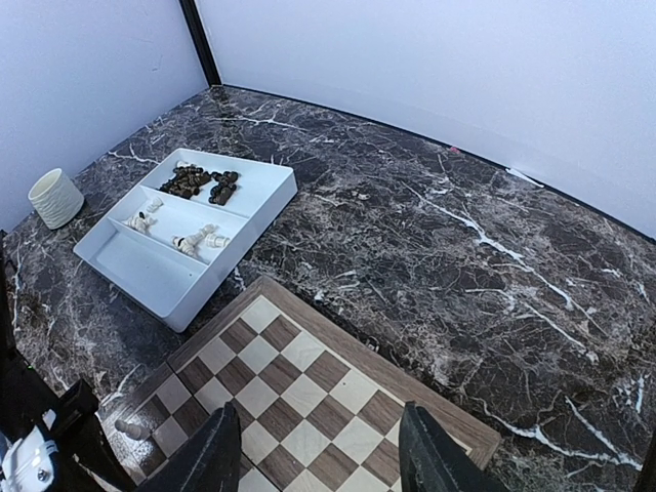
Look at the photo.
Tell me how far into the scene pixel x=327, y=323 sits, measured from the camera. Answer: 32.8 centimeters
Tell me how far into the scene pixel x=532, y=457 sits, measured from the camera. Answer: 22.6 centimeters
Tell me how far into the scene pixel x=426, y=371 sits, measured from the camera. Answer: 30.2 centimeters
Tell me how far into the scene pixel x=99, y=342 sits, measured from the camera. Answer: 38.0 centimeters
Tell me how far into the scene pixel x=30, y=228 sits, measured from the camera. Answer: 60.7 centimeters
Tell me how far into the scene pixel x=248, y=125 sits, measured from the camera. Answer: 67.2 centimeters
